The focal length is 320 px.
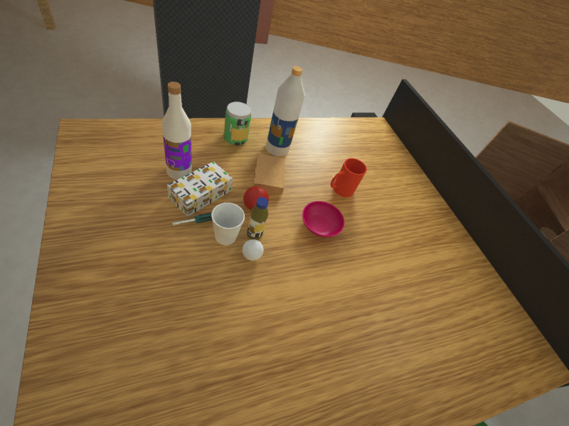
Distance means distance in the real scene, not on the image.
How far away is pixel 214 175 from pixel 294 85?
1.194ft

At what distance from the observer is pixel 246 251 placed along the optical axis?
0.839m

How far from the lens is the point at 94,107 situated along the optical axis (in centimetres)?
239.5

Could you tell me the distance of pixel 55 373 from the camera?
630 millimetres

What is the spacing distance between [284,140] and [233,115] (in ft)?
0.630

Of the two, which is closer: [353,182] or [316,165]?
[353,182]

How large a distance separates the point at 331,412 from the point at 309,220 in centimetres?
51.5

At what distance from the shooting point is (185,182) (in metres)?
0.916

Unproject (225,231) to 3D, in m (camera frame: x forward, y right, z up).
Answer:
(0.818, -0.152, -0.048)

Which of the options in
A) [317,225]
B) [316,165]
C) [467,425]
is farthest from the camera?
[316,165]

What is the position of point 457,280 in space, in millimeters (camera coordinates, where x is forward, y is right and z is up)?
(986, 536, -208)

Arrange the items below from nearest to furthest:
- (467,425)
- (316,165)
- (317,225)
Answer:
(467,425) → (317,225) → (316,165)

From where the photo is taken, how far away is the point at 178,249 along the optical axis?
849 mm

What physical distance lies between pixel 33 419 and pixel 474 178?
1.305 meters

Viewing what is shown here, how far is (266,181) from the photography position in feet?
3.361

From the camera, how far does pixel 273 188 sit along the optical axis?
1026mm

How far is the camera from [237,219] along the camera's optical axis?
881mm

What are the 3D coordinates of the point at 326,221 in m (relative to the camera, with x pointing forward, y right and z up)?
(1.012, 0.134, -0.028)

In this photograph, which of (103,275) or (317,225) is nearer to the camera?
(103,275)

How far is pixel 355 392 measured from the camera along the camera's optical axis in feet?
2.376

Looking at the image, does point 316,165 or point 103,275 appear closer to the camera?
point 103,275

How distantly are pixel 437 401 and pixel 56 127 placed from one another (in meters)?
2.624

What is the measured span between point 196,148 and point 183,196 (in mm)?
277
